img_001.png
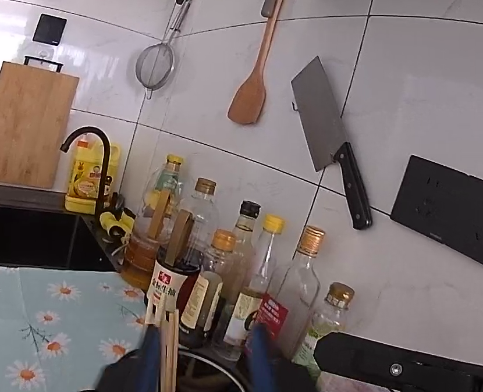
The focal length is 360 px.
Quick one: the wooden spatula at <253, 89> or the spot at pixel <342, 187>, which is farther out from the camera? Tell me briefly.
That would be the wooden spatula at <253, 89>.

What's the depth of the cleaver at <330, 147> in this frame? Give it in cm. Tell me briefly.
The depth is 54 centimetres.

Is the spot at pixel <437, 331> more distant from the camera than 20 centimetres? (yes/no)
yes

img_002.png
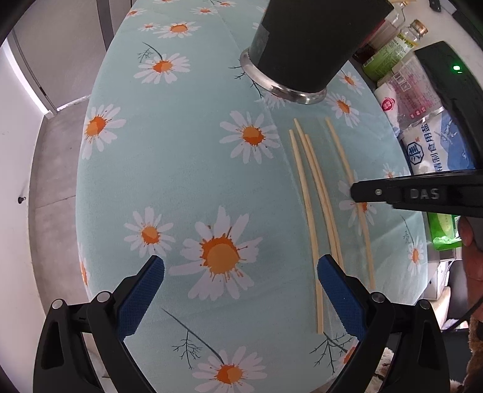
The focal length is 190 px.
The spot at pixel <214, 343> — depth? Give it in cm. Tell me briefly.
11 centimetres from the camera.

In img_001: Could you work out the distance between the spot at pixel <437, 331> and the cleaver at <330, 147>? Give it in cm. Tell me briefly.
Straight line: 31 centimetres.

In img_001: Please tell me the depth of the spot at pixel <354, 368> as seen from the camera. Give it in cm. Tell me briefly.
It's 14 centimetres away.

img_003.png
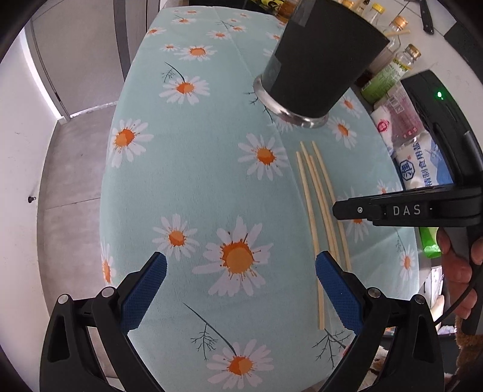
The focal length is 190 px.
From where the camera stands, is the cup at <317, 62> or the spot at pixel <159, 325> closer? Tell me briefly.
Closer: the spot at pixel <159, 325>

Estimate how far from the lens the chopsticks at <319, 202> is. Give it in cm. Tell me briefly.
Roughly 19 centimetres.

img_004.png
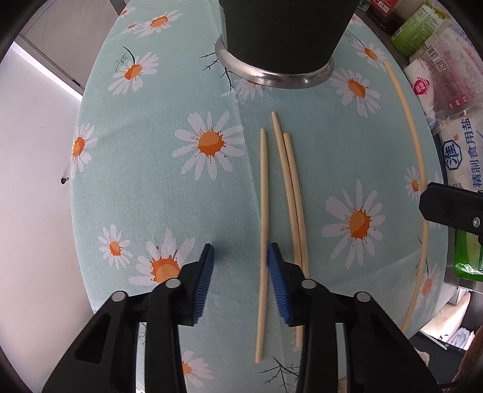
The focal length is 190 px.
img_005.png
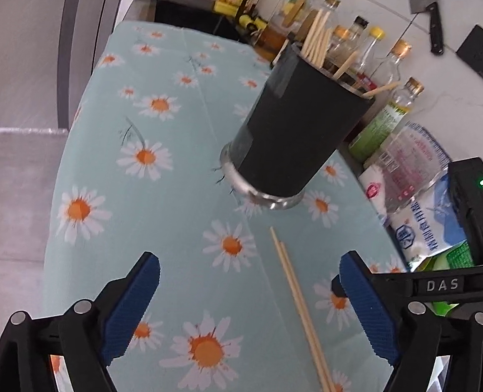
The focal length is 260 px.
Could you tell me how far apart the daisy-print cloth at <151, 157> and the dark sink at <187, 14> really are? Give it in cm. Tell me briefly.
About 92 centimetres apart.

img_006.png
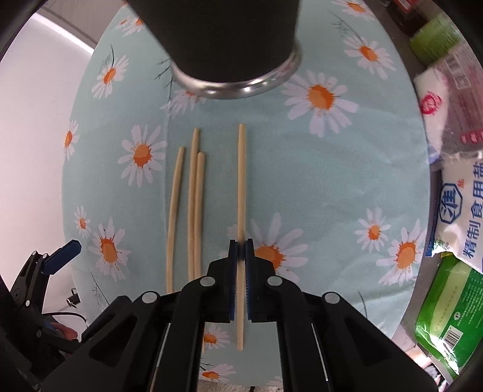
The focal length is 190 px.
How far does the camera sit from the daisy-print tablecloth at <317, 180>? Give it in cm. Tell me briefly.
13 centimetres or so.

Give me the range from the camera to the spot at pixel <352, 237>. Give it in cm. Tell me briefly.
12 centimetres from the camera.

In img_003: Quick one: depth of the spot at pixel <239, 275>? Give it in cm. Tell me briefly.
The camera is 15 centimetres from the spot at pixel <239, 275>.

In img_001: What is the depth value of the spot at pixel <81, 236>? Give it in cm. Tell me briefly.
Its depth is about 100 centimetres.

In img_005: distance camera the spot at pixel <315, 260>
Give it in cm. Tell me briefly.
Somewhere near 28 centimetres.

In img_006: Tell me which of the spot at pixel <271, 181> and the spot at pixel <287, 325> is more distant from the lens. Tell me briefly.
Looks like the spot at pixel <271, 181>.

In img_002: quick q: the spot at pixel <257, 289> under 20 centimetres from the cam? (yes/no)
yes

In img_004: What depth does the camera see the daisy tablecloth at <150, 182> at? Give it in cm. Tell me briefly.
About 13 centimetres.

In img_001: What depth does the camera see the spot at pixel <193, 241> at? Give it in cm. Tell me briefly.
Somewhere near 62 centimetres.

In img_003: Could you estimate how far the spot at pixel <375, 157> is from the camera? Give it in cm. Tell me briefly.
25 centimetres.

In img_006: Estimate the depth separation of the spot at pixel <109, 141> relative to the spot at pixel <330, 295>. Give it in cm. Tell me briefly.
Roughly 8 centimetres farther from the camera.

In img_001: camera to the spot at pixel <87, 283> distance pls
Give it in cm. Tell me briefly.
Estimated at 65 centimetres.

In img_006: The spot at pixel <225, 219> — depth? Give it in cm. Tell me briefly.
Depth: 13 centimetres.

